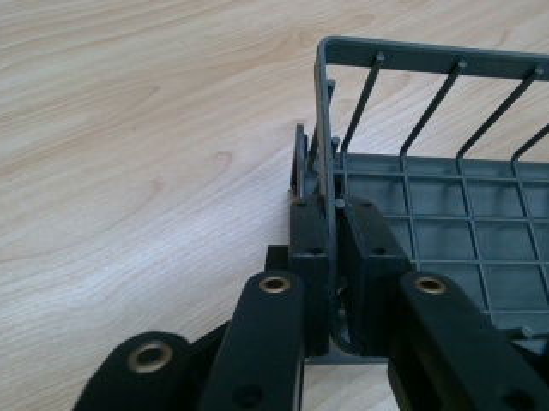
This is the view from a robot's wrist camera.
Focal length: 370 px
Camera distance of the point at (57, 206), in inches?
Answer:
7.8 in
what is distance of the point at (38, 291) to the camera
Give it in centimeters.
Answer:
18.1 cm
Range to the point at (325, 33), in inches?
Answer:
10.2 in
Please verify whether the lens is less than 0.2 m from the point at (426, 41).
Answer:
no
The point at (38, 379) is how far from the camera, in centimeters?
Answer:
16.7 cm
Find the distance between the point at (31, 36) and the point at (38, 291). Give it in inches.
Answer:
6.6 in
